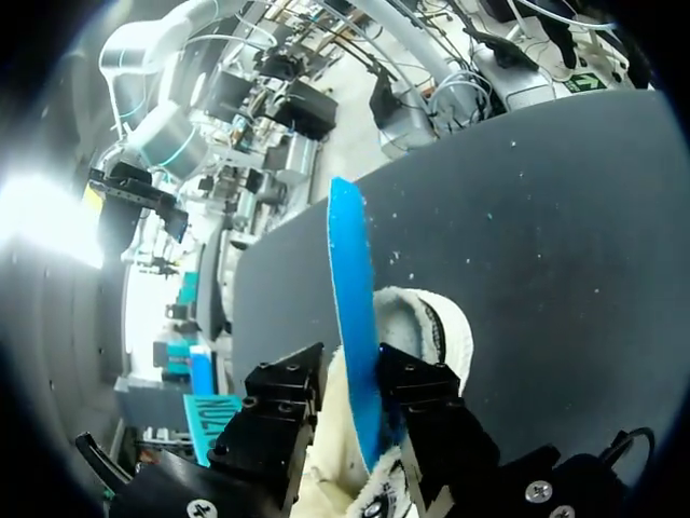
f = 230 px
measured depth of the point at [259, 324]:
0.411 m
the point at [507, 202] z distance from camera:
0.128 m
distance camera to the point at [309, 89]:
1.649 m
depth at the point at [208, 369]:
1.050 m
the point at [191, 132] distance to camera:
0.294 m
